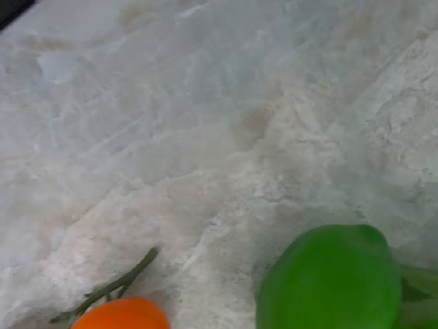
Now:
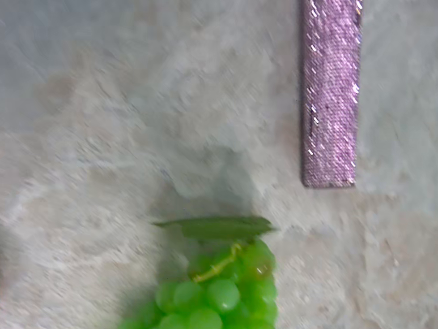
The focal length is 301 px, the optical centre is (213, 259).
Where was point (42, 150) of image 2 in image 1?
[230, 187]
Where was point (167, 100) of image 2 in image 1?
[373, 127]
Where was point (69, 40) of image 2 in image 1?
[270, 69]
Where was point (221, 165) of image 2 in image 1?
[436, 207]
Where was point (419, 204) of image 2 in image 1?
out of view
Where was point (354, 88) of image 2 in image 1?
out of view
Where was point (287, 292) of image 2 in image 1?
out of view
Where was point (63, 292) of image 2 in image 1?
out of view
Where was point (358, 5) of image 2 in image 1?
out of view
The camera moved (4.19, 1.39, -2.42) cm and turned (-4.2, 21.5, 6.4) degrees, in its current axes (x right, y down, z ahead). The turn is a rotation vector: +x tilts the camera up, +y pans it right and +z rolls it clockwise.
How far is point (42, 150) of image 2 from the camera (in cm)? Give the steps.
In image 1: (230, 187)
Lens distortion: small, but non-square pixels can throw off triangulation
Depth by eye ≈ 16.4 cm
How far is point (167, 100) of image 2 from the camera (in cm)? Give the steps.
In image 1: (373, 127)
Lens distortion: small, but non-square pixels can throw off triangulation
Depth by eye ≈ 19.2 cm
